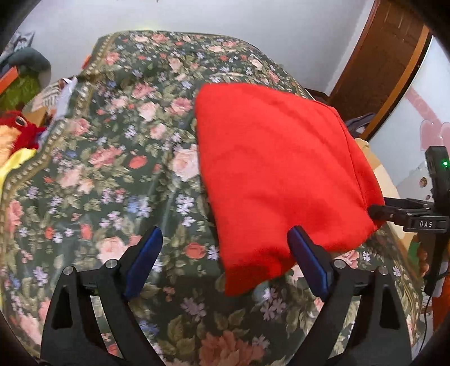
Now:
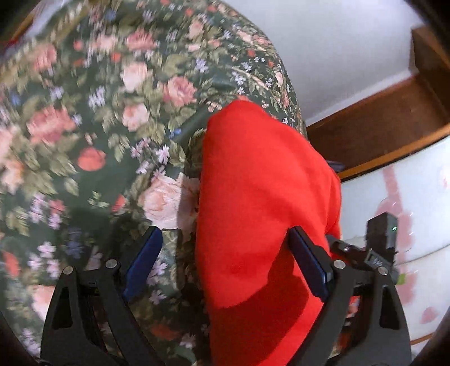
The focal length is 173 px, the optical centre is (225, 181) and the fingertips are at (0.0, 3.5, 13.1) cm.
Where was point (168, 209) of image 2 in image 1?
[189, 166]
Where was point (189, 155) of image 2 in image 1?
[193, 133]
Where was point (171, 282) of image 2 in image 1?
[199, 210]
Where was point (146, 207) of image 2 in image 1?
[175, 169]
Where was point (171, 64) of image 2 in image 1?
[168, 93]
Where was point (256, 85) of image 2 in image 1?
[230, 77]
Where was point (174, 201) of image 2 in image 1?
[192, 161]
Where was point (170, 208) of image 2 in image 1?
[191, 165]
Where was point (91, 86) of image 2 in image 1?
[123, 128]
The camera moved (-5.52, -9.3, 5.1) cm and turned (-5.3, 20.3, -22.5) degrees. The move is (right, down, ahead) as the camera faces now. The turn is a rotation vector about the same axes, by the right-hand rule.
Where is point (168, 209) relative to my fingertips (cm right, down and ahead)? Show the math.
In image 1: (189, 166)
Lens distortion: small
Corrected for the turn = (189, 166) rotated by (5.3, -20.3, 22.5) degrees = (131, 118)
Parallax in y = 118 - 209 = -91 px
Pixels from centre = 118 - 181 = -63 px
Depth = (focal length * move down - pixels from centre * move ahead) / parallax = (173 * (-9.3) - (-63) * 5.1) / (-91) = (-1608.9 - (-321.3)) / (-91) = -1287.6 / (-91) = 14.1 cm
Right of the camera ~ -4.9 cm
Down from the camera ~ 2.4 cm
Offset = (right, down, depth) - fingertips = (-4.9, 2.4, 14.1) - (0.0, 3.5, 13.1) = (-4.9, -1.1, 1.0) cm
Between the fingers? maybe
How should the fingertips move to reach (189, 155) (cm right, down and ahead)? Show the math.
In image 1: (193, 133)
Lens distortion: small
Corrected for the turn = (193, 133) rotated by (5.3, -20.3, 22.5) degrees = (151, 85)
Parallax in y = 85 - 155 = -70 px
Pixels from centre = 85 - 181 = -96 px
Depth = (focal length * move down - pixels from centre * move ahead) / parallax = (173 * (-9.3) - (-96) * 5.1) / (-70) = (-1608.9 - (-489.6)) / (-70) = -1119.3 / (-70) = 16.0 cm
Right of the camera = (x - centre x) * depth / focal length = (189 - 225) * 16.0 / 173 = -3.3 cm
Down from the camera = (y - centre y) * depth / focal length = (155 - 181) * 16.0 / 173 = -2.4 cm
Offset = (right, down, depth) - fingertips = (-3.3, -2.4, 16.0) - (0.0, 3.5, 13.1) = (-3.3, -5.9, 2.9) cm
Between the fingers? no
